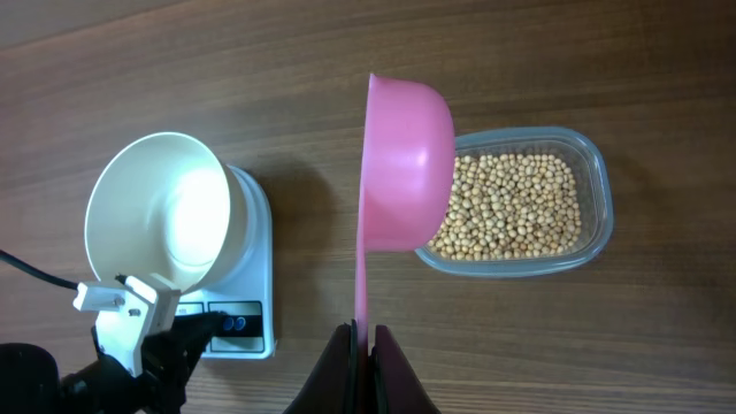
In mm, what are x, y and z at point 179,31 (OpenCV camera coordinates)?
(-262, -249, 526)

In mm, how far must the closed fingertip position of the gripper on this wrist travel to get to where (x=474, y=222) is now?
247

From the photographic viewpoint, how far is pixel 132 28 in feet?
1.809

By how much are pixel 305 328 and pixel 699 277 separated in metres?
0.372

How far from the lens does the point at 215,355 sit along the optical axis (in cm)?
40.9

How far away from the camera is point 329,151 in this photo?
43.3cm

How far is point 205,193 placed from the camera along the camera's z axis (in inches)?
16.19

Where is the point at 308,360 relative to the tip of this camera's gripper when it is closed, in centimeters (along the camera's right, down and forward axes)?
(-5.9, 13.0, 30.2)

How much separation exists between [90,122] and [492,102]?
557 millimetres

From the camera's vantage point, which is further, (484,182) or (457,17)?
(457,17)

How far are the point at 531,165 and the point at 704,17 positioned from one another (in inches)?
9.06

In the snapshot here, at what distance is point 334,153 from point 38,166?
467mm

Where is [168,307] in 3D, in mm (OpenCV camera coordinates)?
(-166, 86, 314)

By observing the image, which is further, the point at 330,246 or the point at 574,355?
the point at 330,246

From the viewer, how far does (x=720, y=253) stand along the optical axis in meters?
0.321

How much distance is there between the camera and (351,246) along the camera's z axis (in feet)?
1.334

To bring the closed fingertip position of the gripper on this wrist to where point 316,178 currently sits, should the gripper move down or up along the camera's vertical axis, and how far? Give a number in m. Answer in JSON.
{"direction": "up", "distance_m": 0.067}

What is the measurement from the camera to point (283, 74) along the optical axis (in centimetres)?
46.9

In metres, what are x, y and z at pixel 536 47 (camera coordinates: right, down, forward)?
(0.183, -0.169, 0.394)

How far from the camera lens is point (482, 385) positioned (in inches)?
13.78

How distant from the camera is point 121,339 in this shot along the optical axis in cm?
30.2

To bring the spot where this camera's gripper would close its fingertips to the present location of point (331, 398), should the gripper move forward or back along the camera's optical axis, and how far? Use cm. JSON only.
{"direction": "back", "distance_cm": 3.6}

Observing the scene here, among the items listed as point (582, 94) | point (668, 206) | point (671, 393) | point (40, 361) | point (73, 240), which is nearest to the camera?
point (40, 361)

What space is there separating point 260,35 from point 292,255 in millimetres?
295

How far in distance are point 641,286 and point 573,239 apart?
8.5 centimetres

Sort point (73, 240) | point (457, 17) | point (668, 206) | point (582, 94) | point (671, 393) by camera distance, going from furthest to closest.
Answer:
1. point (73, 240)
2. point (457, 17)
3. point (582, 94)
4. point (668, 206)
5. point (671, 393)

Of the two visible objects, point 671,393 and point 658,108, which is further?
point 658,108
